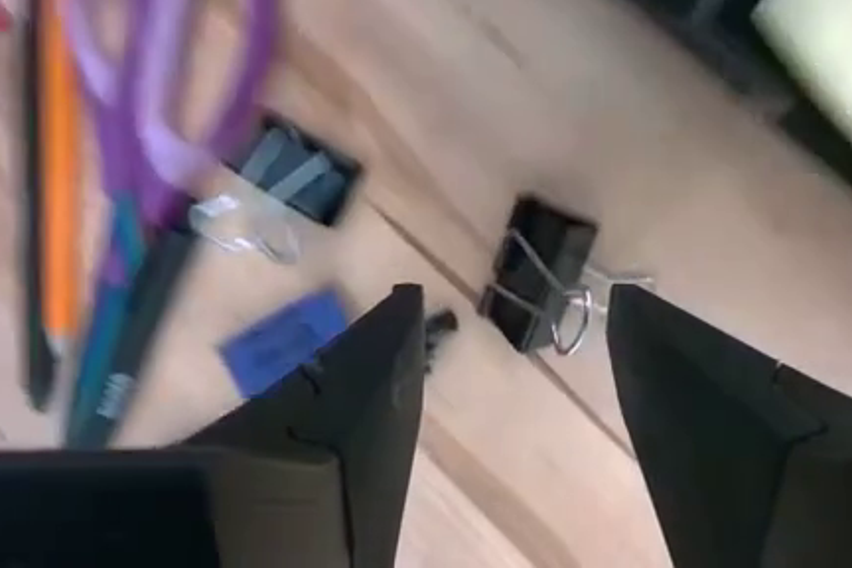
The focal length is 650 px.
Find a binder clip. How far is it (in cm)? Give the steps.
Position in the image: (539, 288)
Endpoints: (501, 331), (596, 229)
Span in pixels = sqrt((596 - 501)^2 + (331 - 229)^2) = 139 px
True span: about 3.5 cm
Distance from the camera = focal length * true span / span in pixels = 650 * 3.5 / 139 = 16.4 cm
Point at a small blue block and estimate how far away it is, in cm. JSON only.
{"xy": [281, 342], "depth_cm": 18.9}
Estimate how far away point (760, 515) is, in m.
0.07
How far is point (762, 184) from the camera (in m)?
0.14
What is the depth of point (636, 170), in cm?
15.3
